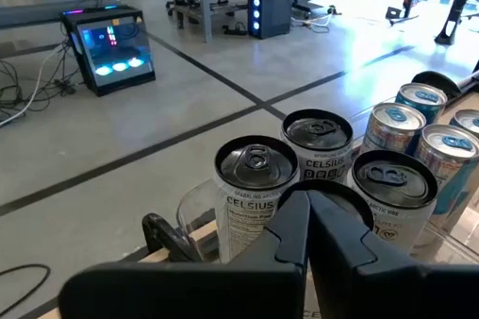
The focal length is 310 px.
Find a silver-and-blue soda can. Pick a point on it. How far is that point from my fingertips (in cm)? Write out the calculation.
Where the fingertips would meet: at (307, 207), depth ~ 11.0 cm
Silver-and-blue soda can: at (420, 95), depth ~ 34.5 cm
Forward = object depth - fingertip depth = 34.5 - 11.0 = 23.5 cm
Right of the fingertips ~ 14.9 cm
Down from the fingertips ~ -8.5 cm
Straight-line distance = sqrt(forward**2 + right**2 + down**2) = sqrt(23.5**2 + 14.9**2 + (-8.5)**2) = 29.1 cm
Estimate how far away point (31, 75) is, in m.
2.22
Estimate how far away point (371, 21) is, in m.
4.11
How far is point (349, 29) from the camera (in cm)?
375.2
